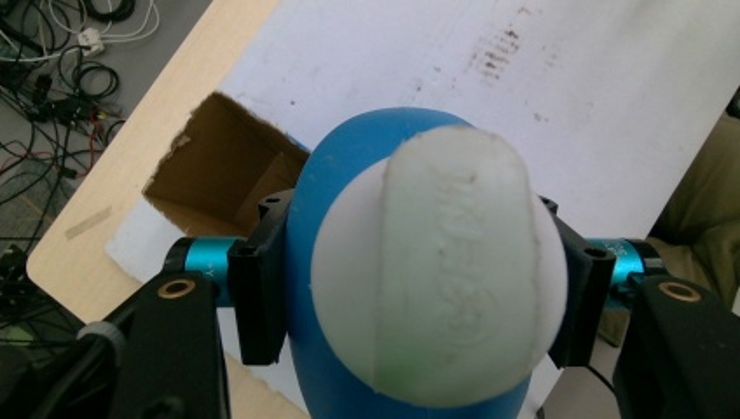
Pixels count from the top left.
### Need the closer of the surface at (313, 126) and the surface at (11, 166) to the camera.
The surface at (313, 126)

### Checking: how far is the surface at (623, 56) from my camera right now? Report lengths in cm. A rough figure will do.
About 42 centimeters

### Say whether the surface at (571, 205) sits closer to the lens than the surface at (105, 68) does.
Yes

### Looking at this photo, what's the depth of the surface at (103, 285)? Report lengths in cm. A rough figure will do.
About 45 centimeters

